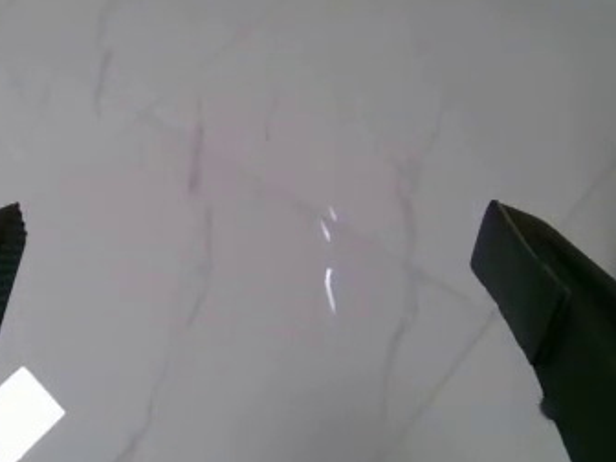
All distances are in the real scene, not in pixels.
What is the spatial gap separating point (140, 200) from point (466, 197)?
0.569 m

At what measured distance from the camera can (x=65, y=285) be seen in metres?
0.978

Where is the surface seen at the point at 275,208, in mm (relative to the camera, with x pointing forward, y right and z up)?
(1053, -61, 40)

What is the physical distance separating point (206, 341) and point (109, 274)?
223mm

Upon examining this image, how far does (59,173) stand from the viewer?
3.715 ft

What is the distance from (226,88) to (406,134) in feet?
1.241

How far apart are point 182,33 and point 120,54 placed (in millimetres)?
152

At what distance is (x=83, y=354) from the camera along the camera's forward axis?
2.952ft

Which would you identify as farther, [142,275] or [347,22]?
[347,22]

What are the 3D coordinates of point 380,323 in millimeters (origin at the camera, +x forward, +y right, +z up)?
(922, 103, -139)

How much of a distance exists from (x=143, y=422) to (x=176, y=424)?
0.164 feet

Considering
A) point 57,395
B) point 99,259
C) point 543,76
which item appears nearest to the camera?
point 57,395

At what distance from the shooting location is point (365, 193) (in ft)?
3.487

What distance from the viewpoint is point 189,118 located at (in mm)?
1193

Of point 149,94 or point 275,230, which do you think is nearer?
point 275,230

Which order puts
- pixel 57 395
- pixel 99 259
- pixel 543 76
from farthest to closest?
pixel 543 76, pixel 99 259, pixel 57 395

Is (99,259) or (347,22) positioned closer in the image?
(99,259)

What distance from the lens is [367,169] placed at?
1092 mm

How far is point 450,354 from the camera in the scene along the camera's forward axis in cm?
89.2

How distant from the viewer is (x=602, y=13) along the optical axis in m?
1.273

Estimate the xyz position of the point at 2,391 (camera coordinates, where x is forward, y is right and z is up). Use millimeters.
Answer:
(864, -478, -253)

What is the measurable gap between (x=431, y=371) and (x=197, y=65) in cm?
80.9

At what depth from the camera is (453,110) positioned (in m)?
1.157
